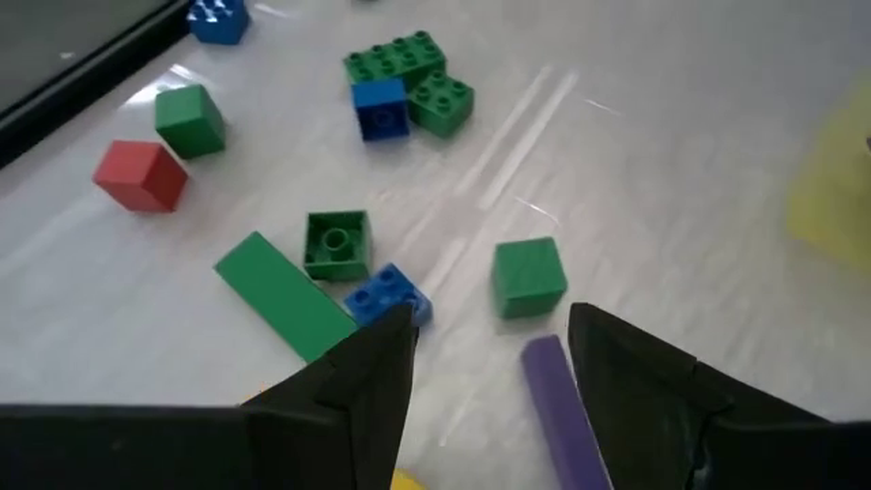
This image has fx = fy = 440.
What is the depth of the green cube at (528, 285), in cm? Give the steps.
Real span ≈ 4.0 cm
Opposite edges: (523, 241), (533, 316)
Span in pixels = √((533 − 523)² + (316 − 241)²) = 76 px
Distance from the camera = focal length × real span / span in pixels = 440 × 4.0 / 76 = 23.2 cm
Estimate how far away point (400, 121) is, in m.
0.283
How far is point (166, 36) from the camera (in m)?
0.334
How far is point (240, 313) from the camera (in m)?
0.236
